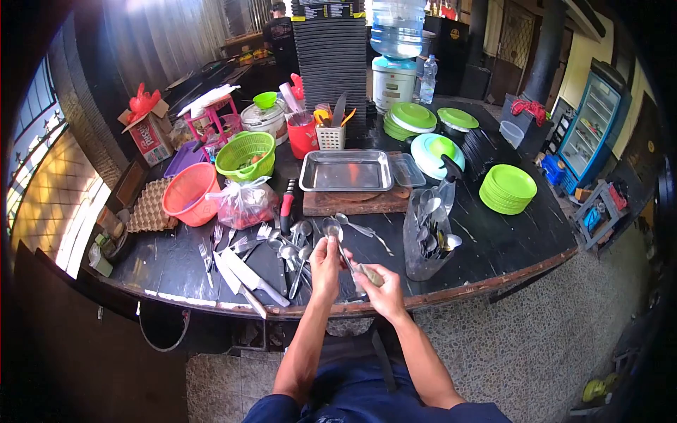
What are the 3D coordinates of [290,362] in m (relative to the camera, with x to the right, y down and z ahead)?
(-0.101, 0.304, 0.345)

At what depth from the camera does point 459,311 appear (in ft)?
3.98

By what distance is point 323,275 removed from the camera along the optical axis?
40.3cm

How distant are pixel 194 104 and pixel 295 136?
46.6 centimetres

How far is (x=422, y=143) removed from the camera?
778 millimetres

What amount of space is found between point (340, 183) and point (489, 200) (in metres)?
0.56

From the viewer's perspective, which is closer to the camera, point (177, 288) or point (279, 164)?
point (177, 288)

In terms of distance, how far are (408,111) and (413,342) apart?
3.046ft

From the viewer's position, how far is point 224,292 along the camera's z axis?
55.4 cm

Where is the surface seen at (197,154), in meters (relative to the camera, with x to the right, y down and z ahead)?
(-0.823, -0.317, 1.015)

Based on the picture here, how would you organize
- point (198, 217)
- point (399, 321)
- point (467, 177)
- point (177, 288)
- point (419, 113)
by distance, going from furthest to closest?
point (419, 113)
point (467, 177)
point (198, 217)
point (177, 288)
point (399, 321)

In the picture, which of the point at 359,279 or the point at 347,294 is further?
the point at 347,294

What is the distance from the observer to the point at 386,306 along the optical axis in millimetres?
384

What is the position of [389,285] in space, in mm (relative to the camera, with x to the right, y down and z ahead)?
(96, 150, 406)

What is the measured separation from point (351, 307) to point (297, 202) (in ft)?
1.26

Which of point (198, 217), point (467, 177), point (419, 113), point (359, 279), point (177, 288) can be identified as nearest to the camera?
point (359, 279)

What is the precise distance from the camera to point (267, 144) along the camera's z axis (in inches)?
33.19

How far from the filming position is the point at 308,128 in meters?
0.80

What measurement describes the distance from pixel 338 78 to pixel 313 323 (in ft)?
2.66

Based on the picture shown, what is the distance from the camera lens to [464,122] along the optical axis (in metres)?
0.90

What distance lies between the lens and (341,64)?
68.9 centimetres

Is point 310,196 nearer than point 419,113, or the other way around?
point 310,196

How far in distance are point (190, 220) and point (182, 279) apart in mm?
218
